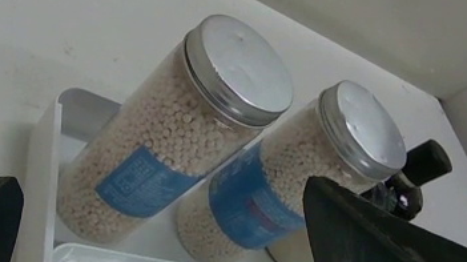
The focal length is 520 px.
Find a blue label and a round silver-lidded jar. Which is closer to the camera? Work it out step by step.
Blue label: at (143, 184), depth ≈ 26.9 cm
Round silver-lidded jar: at (222, 84), depth ≈ 22.2 cm
Compare the depths: 22.2 < 26.9
Answer: round silver-lidded jar
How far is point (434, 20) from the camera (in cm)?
75.4
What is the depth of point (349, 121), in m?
0.27
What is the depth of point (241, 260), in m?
0.38
